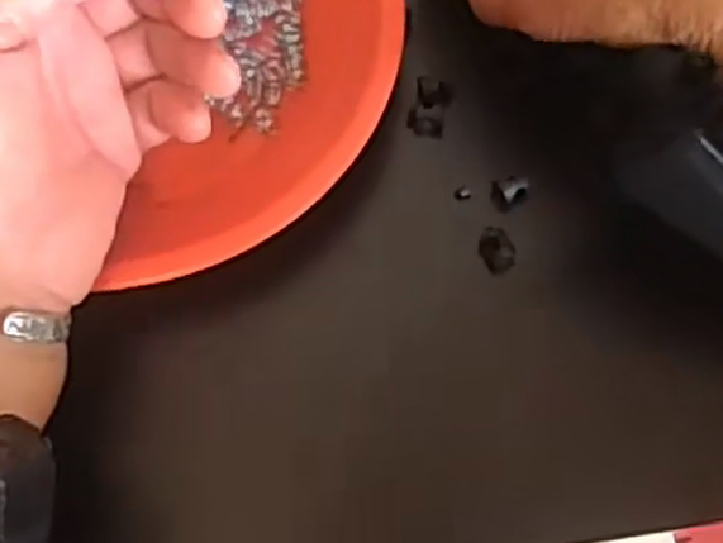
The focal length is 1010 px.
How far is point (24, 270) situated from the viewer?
0.261 meters

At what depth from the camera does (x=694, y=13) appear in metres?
0.270

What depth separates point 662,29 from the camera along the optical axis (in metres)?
0.280

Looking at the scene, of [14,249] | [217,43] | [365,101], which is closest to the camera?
[14,249]

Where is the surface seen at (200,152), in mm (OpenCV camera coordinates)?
(-56, -41, 347)

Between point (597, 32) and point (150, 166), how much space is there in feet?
0.511

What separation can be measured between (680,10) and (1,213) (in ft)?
0.616

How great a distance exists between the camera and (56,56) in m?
0.286

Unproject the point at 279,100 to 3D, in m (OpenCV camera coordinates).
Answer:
(-0.029, -0.060, 0.351)

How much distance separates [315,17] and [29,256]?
15.0cm

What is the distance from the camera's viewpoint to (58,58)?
11.31 inches

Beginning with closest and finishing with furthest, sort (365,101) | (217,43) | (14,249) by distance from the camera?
(14,249) → (217,43) → (365,101)

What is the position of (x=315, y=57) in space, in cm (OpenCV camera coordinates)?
(-1.6, -7.6, 35.4)

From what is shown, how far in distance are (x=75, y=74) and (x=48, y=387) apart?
91 millimetres

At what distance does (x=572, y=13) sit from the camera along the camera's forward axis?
294 millimetres

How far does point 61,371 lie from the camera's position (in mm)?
285

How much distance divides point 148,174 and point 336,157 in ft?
0.226

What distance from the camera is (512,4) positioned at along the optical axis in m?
0.311

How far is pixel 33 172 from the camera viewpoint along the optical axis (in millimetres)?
255

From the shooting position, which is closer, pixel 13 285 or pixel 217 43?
pixel 13 285

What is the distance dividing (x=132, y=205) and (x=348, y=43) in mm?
94

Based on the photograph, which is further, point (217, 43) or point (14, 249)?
point (217, 43)
